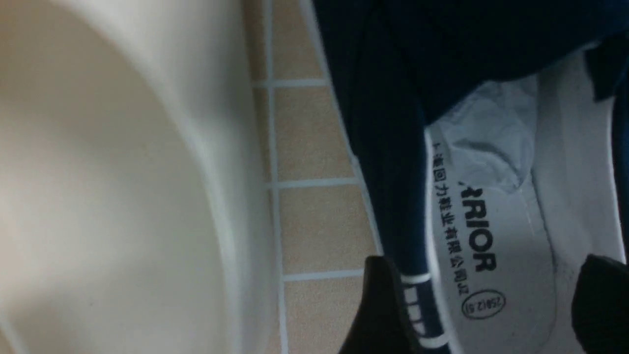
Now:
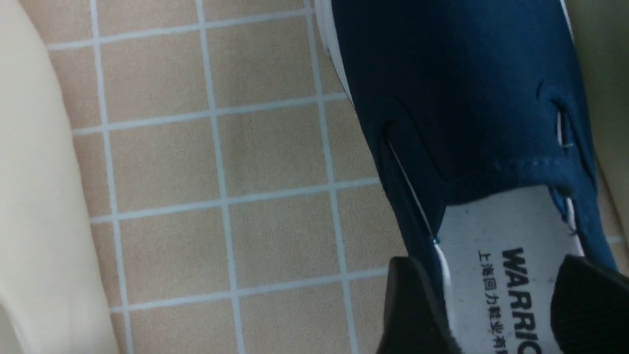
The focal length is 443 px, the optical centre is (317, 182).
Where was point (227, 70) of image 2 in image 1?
out of view
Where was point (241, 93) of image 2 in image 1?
out of view
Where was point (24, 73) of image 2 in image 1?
out of view
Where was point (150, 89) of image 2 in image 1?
out of view
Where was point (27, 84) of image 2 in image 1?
out of view
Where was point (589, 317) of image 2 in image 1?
on the gripper
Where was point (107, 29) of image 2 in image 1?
out of view
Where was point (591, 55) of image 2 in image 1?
out of view
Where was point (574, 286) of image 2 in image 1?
on the gripper
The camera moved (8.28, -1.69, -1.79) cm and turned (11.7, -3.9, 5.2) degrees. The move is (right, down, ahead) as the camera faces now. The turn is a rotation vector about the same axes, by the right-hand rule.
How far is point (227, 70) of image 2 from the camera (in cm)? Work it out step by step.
Match in image 1: out of view, so can't triangulate
Depth by eye ≈ 20.2 cm
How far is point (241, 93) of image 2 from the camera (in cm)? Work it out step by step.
Match in image 1: out of view, so can't triangulate
Depth by eye ≈ 20.1 cm
